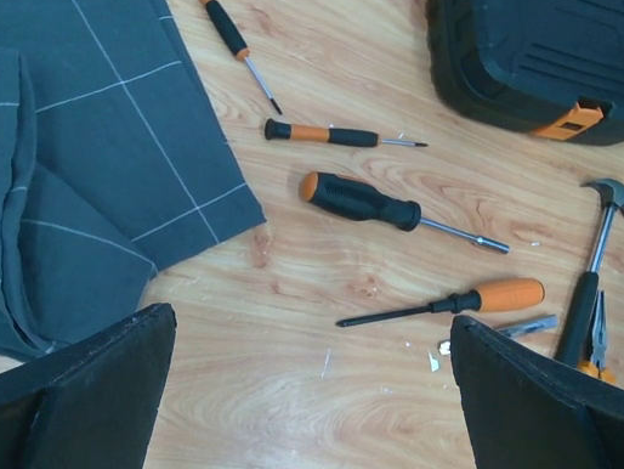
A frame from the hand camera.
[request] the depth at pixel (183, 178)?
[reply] I'd estimate 322 millimetres.
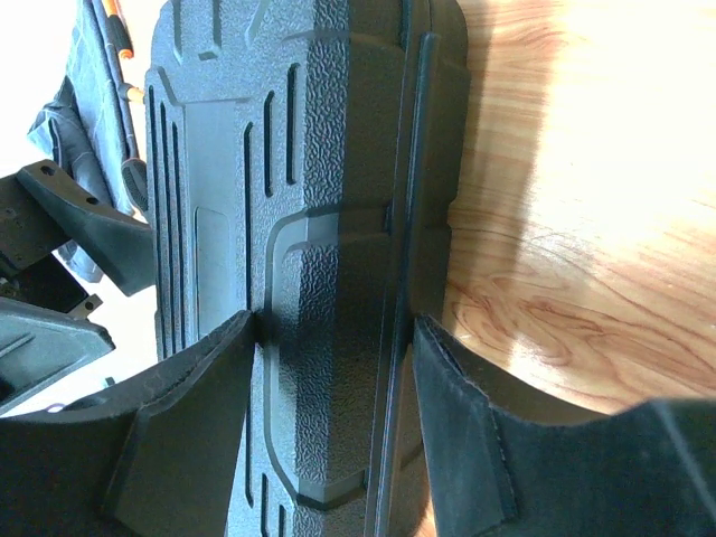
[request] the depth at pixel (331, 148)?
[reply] I'd estimate 118 millimetres.
